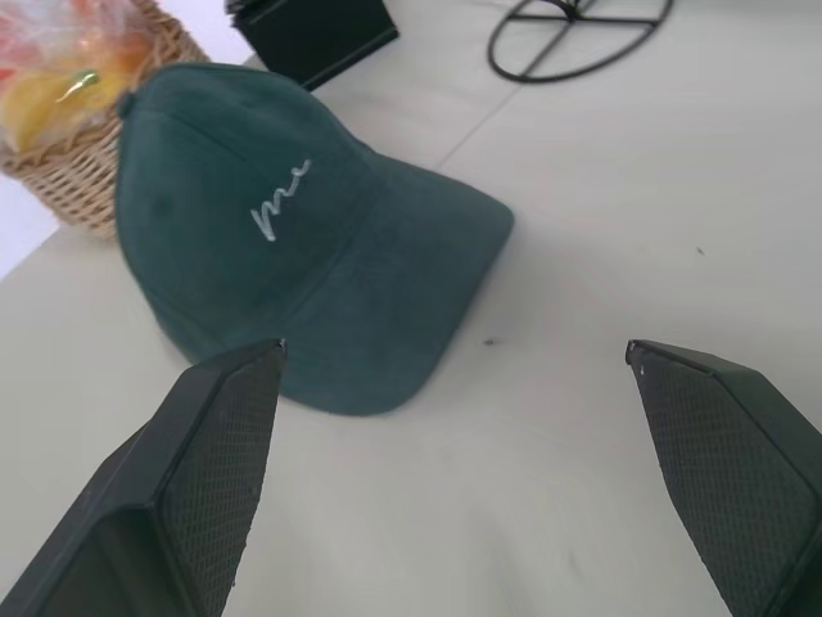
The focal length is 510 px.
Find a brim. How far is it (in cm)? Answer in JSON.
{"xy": [369, 337], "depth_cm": 25.0}
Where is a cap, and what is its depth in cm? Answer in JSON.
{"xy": [266, 225], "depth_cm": 24.2}
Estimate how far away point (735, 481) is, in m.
0.070
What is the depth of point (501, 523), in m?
0.194
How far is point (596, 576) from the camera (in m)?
0.168
